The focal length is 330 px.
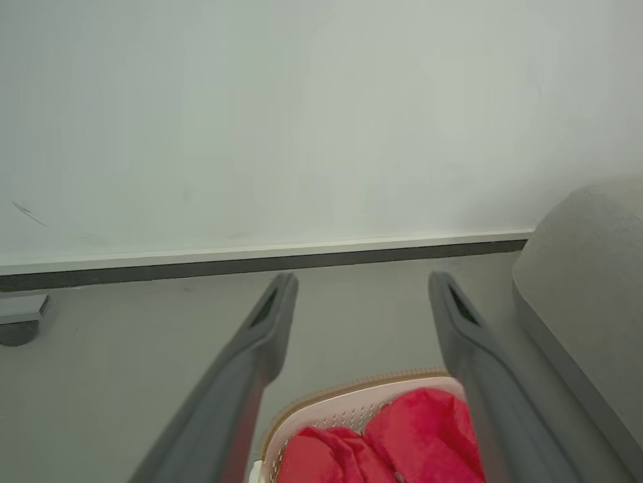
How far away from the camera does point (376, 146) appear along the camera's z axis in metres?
0.615

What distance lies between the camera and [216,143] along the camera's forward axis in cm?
57.3

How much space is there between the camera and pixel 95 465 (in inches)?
17.16

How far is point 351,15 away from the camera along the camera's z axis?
0.490m

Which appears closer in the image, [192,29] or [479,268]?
[192,29]

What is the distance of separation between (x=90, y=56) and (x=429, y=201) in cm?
62.7

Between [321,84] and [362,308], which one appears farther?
[362,308]

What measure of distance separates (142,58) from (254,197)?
265 millimetres

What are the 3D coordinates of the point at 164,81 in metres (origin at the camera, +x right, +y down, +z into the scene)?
(-0.229, -0.235, 0.508)

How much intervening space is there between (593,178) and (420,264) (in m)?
0.483

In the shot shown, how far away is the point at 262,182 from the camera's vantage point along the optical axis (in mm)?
625

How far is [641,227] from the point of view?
1.257 feet

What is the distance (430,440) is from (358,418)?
0.297 ft

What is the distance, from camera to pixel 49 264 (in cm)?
64.2

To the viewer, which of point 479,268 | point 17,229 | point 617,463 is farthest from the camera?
point 479,268

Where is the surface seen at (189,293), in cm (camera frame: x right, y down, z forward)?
(-26.7, 10.7, 69.0)

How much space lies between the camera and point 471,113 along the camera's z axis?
1.972 feet

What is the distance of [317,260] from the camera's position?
2.452ft

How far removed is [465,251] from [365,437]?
22.68 inches

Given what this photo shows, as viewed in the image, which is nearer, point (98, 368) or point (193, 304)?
point (98, 368)

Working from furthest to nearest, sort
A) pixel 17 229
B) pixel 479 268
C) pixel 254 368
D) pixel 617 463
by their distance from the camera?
1. pixel 479 268
2. pixel 17 229
3. pixel 617 463
4. pixel 254 368

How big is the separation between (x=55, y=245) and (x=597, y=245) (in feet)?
2.985

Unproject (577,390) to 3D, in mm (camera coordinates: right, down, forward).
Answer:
(417, 244, 472)
